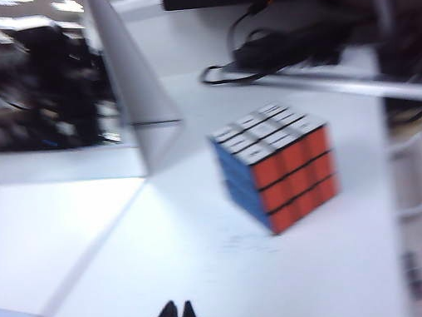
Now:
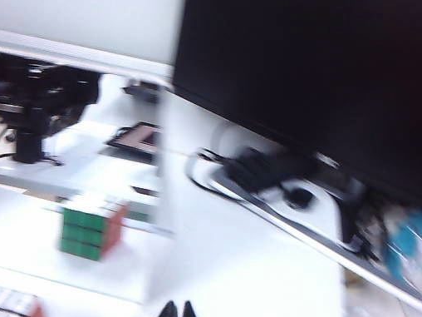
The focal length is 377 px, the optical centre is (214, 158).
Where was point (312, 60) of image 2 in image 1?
out of view
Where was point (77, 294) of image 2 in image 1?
[82, 185]
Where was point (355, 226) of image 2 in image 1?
[401, 65]
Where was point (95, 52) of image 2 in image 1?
hidden
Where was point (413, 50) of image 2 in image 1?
out of view
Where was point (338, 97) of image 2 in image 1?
out of view
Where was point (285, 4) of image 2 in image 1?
out of view
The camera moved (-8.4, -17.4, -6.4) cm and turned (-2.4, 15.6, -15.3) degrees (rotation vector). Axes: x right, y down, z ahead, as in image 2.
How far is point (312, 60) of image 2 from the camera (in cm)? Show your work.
In image 1: out of view, so can't triangulate
Estimated depth ≈ 44.2 cm
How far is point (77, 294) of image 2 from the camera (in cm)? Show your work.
In image 1: (82, 185)
Lens distortion: small
With the camera's turn undone = (82, 185) rotated by (2.4, -15.6, 15.3) degrees = (-48, 116)
Disparity in y = 116 - 294 = -178 px
Pixels from centre = 116 - 158 = -42 px
Depth = (focal length · move down - pixels from centre · move ahead) / disparity = (377 · (-17.4) - (-42) · (-6.4)) / (-178) = (-6559.8 - 268.8) / (-178) = -6828.6 / (-178) = 38.4 cm
